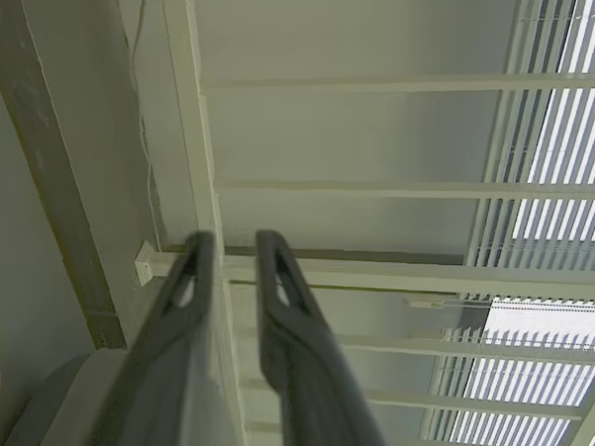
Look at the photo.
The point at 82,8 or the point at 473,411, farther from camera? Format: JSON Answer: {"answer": "point at 473,411"}
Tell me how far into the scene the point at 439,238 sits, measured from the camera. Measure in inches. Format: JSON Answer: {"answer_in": 44.2}
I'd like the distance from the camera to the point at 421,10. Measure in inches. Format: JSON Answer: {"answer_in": 35.4}
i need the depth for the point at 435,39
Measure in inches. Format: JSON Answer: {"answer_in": 36.6}
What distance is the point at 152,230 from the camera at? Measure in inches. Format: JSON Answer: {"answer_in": 40.7}
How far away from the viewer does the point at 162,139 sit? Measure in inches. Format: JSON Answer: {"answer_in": 40.1}
